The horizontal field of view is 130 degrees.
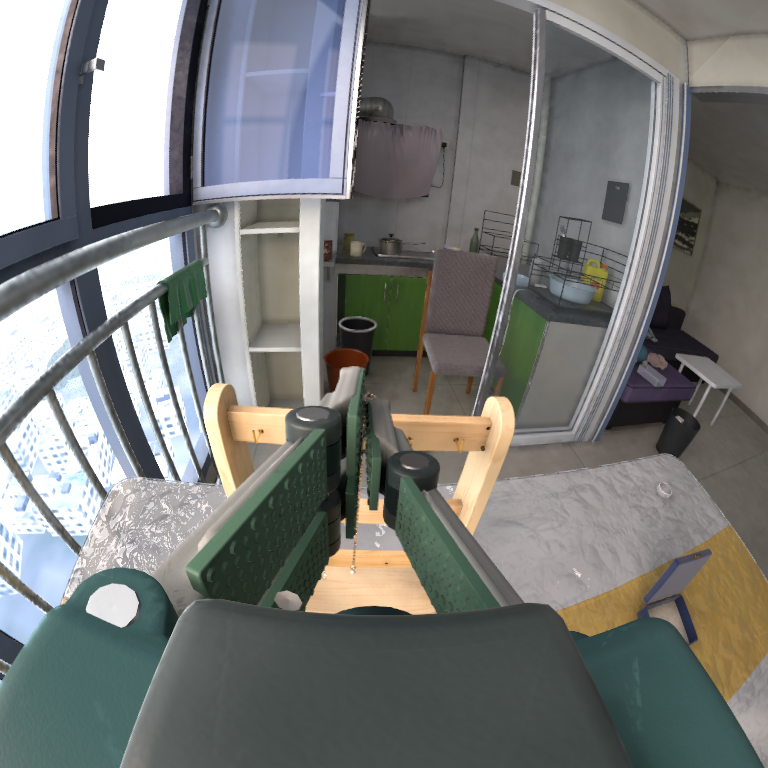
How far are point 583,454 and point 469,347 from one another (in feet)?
3.15

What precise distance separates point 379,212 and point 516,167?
4.099ft

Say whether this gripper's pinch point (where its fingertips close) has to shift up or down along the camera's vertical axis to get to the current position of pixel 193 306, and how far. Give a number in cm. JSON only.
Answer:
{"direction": "up", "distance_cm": 27.7}

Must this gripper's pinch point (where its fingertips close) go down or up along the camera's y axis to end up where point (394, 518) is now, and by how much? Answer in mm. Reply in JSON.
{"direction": "down", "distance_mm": 25}

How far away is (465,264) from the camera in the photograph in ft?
5.62

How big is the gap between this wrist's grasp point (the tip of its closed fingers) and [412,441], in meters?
0.07

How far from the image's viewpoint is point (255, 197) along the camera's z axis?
96.8cm

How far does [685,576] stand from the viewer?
0.990 ft

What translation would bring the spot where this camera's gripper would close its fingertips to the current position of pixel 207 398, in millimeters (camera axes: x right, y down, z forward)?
(-115, -16, 45)

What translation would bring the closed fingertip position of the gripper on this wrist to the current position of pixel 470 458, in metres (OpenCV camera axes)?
(0.088, 0.041, 0.117)

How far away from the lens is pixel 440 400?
7.034 ft

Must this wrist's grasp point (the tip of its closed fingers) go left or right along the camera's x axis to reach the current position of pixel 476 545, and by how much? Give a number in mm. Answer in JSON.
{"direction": "right", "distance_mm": 37}

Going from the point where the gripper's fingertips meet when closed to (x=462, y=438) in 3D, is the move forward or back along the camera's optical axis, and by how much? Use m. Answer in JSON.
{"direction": "forward", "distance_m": 0.078}

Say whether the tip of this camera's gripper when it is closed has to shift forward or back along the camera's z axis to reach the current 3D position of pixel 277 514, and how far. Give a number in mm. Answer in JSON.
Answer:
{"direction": "back", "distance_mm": 99}

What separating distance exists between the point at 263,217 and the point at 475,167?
188.3 centimetres

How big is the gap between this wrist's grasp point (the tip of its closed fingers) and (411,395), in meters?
2.00

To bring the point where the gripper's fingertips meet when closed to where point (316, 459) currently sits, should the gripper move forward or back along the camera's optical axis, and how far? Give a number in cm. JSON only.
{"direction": "back", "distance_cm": 7.3}

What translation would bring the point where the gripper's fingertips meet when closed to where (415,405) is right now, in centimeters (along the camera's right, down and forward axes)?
(20.4, 10.6, 190.3)

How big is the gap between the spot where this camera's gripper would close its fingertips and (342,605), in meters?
0.32

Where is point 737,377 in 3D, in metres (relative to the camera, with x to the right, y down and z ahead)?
(4.243, -0.078, 2.468)
